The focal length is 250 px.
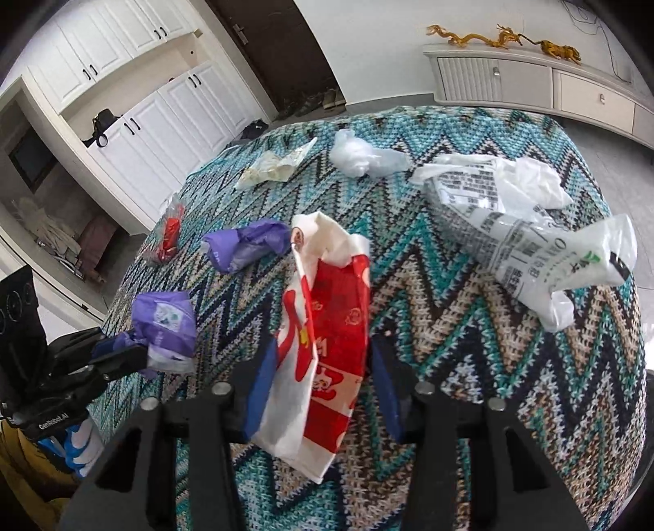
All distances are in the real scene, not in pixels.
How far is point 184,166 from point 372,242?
6.463ft

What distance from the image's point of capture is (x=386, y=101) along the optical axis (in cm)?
123.3

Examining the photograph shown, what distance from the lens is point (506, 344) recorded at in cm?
9.3

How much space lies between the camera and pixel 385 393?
81mm

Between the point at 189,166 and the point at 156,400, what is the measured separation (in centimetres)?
204.9

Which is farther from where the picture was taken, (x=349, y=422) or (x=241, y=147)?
(x=241, y=147)

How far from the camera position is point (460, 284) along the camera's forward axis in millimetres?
120

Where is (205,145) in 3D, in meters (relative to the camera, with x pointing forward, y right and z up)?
(1.706, -0.972, 1.077)

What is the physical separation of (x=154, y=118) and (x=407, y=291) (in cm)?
204.0

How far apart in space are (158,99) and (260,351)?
2.12m

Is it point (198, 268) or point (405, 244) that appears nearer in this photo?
point (405, 244)

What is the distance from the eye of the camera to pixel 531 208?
0.11 metres

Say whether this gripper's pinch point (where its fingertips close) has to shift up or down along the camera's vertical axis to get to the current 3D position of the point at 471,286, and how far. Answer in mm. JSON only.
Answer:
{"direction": "up", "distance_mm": 31}

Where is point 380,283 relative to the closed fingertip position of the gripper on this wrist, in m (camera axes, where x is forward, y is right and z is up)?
(0.012, 0.031, 0.032)

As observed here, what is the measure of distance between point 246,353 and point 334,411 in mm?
74

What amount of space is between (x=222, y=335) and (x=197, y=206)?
0.770 feet

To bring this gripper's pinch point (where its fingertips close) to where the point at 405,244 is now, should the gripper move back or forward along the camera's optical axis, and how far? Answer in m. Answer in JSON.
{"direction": "forward", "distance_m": 0.020}

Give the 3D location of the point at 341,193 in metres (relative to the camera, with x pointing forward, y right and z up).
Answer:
(0.201, 0.015, 0.068)

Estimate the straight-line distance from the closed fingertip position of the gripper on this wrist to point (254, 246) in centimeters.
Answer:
9.3

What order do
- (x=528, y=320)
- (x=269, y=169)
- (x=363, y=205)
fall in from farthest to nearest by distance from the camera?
(x=269, y=169), (x=363, y=205), (x=528, y=320)

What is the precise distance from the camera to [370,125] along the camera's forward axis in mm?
222

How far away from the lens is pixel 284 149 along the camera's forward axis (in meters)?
0.30

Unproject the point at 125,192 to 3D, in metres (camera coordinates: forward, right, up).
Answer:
(1.210, -1.314, 0.551)

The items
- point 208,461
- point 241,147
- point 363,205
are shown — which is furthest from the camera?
point 241,147

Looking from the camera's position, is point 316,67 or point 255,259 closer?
point 255,259

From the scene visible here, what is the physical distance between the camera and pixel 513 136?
6.07 inches

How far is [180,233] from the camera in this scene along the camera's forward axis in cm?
29.7
